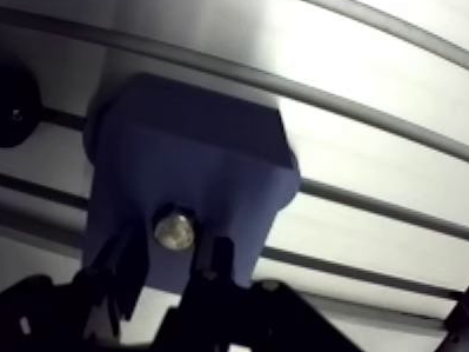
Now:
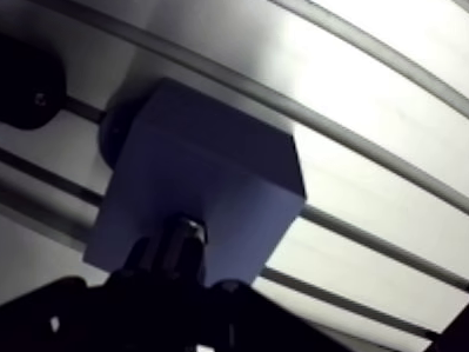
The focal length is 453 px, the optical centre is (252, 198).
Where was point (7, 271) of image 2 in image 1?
hidden
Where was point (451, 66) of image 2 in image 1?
[429, 13]
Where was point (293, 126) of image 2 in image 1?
[278, 100]
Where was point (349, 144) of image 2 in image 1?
[337, 109]
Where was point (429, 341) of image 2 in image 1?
[454, 302]
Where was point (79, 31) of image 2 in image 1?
[45, 41]
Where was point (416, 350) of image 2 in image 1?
[442, 312]
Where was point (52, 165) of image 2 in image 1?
[42, 178]
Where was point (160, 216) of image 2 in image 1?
[146, 211]
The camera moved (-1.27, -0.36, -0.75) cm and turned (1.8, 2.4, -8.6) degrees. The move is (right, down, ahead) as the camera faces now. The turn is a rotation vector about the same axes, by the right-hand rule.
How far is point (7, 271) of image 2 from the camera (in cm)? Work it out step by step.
Same point in image 1: hidden, so can't triangulate
Estimated depth ≈ 27.2 cm
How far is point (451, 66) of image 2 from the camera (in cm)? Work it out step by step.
Same point in image 1: (429, 13)
Lens distortion: too large to triangulate
Estimated depth ≈ 22.1 cm
